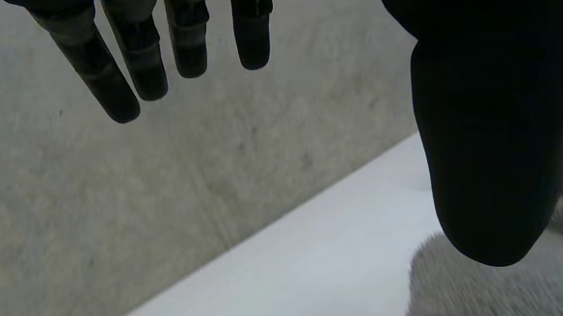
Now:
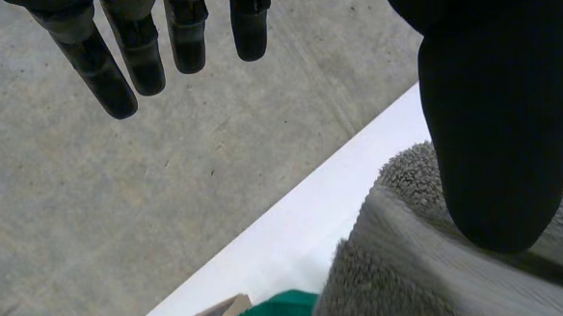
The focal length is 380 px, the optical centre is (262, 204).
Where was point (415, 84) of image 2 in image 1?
[289, 214]
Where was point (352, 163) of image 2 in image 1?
[220, 274]
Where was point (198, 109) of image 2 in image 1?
[88, 205]
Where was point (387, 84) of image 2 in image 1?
[264, 210]
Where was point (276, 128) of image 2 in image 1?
[160, 233]
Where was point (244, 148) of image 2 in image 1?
[126, 246]
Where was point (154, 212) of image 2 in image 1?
[21, 295]
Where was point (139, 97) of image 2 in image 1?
[33, 186]
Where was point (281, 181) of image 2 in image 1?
[157, 281]
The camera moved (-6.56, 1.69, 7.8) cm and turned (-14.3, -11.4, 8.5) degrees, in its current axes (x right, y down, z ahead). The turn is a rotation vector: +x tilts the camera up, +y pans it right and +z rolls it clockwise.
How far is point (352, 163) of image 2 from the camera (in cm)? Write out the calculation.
Same point in image 1: (220, 274)
Lens distortion: small
With the camera's turn undone = (220, 274) rotated by (14.3, 11.4, -8.5) degrees = (300, 178)
Parallax in x = 300 − 352 = -52 px
Pixels from centre = 300 − 262 = 38 px
Depth = (focal length × move right − pixels from centre × move ahead) ÷ parallax = (380 × (-6.56) − 38 × 7.8) ÷ (-52) = (-2492.8 − 296.4) ÷ (-52) = -2789.2 ÷ (-52) = 53.6 cm
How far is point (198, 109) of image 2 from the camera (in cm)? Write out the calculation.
Same point in image 1: (88, 205)
Lens distortion: small
With the camera's turn undone = (88, 205) rotated by (14.3, 11.4, -8.5) degrees = (165, 131)
Parallax in x = 165 − 198 = -33 px
Pixels from centre = 165 − 262 = -97 px
Depth = (focal length × move right − pixels from centre × move ahead) ÷ parallax = (380 × (-6.56) − (-97) × 7.8) ÷ (-33) = (-2492.8 − (-756.6)) ÷ (-33) = -1736.2 ÷ (-33) = 52.6 cm
